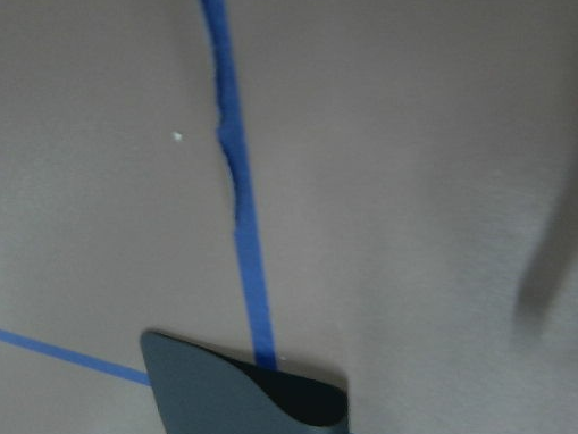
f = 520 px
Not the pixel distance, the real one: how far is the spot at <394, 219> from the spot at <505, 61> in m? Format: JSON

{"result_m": 0.055}

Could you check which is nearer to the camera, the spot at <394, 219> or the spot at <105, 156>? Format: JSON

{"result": "spot at <394, 219>"}

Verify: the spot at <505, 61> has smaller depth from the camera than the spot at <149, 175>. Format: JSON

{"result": true}

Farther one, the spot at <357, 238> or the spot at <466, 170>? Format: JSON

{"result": "spot at <357, 238>"}

